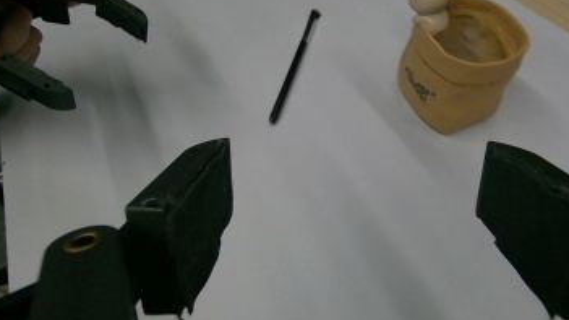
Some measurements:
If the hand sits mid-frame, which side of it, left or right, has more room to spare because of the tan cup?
Left.

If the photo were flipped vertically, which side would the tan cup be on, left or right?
Right.

